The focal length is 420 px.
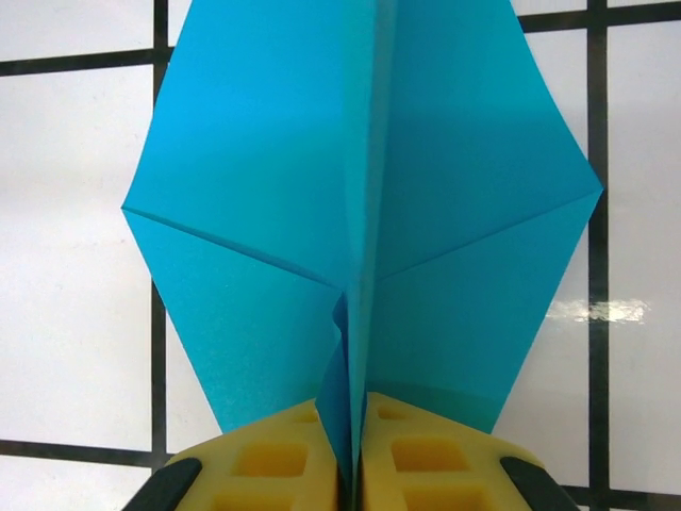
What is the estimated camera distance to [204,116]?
96 mm

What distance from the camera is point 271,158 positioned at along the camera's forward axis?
0.10 metres

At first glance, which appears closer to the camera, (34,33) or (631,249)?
(631,249)

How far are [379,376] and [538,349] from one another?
0.03 metres

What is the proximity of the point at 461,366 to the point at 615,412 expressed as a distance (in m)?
0.03

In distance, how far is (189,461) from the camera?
0.06 meters

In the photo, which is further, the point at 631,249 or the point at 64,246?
the point at 64,246

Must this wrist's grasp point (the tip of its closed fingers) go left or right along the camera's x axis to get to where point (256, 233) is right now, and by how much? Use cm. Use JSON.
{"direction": "left", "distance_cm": 2.1}

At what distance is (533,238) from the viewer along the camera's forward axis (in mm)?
86

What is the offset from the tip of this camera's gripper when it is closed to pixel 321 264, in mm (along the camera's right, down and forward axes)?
(-6, -33, 1)

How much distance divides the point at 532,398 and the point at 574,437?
0.037ft

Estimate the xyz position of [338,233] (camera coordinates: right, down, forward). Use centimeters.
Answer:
(0.0, -0.6, 9.4)

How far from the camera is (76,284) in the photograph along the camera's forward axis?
10.7 centimetres

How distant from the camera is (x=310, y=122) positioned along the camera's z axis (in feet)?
0.31

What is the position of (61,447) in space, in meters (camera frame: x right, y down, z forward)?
(-0.072, 0.048, 0.108)

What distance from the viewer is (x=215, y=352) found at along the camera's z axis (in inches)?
3.82

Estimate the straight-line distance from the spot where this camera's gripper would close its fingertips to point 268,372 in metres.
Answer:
0.02

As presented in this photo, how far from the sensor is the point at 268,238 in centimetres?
9.5

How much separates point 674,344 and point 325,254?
7.4 cm

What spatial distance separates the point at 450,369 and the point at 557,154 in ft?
0.16

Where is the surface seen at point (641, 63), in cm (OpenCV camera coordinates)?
(6.2, -4.1, 8.6)

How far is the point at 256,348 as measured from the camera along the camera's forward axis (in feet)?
0.32

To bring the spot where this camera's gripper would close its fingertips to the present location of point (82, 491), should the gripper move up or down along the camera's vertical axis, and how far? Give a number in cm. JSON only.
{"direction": "down", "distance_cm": 2.5}
